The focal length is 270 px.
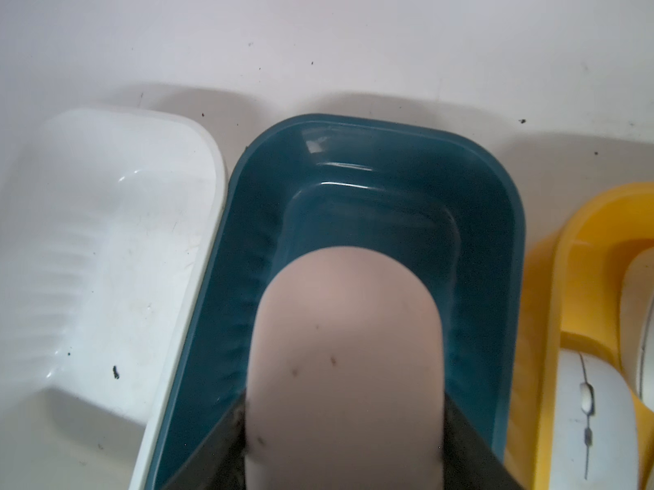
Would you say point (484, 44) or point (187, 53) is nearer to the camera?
point (484, 44)

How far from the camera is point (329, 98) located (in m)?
0.239

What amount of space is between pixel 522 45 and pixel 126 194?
360 mm

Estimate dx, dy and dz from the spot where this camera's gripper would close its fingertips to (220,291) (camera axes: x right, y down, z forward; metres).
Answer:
(-0.069, -0.024, 0.072)

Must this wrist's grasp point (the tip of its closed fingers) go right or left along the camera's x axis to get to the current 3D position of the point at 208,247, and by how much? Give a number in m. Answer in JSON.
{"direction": "left", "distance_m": 0.071}

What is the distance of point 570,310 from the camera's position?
177 mm

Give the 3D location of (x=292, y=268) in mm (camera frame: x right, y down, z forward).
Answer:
(-10, 6, 81)

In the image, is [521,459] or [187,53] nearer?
[521,459]

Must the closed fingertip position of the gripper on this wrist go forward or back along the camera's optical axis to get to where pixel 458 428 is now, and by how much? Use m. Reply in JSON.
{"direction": "back", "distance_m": 0.024}

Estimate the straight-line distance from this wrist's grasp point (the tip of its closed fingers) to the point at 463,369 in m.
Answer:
0.102

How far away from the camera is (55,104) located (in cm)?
29.0

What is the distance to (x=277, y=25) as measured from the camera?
26.2 cm

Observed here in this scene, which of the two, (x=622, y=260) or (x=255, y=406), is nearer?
(x=255, y=406)

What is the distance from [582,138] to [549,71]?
0.059 meters

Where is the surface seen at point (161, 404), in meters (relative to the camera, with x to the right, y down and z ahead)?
(-0.084, 0.076, 0.146)

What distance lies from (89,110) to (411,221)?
0.238 meters

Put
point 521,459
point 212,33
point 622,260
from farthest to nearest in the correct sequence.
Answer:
1. point 212,33
2. point 622,260
3. point 521,459

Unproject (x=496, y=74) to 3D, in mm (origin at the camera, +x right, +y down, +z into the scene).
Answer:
(141, -131, 217)

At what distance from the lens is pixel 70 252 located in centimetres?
23.7

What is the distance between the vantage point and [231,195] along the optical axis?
0.531 ft

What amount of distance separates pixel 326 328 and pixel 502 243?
0.120 metres

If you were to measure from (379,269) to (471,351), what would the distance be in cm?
11.5

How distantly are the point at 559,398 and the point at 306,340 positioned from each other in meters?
0.173

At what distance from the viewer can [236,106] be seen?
0.833 feet

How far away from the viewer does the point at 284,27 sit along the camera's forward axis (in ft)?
0.853

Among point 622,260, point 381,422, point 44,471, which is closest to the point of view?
point 381,422

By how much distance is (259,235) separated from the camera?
19.5 centimetres
